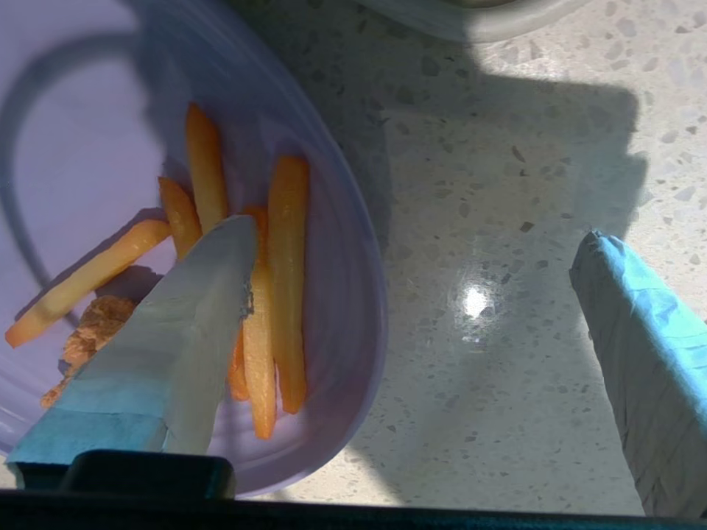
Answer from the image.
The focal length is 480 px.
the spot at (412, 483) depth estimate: 20.3 cm
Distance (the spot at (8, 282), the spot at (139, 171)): 7.8 cm
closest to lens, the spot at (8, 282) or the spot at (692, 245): The spot at (692, 245)
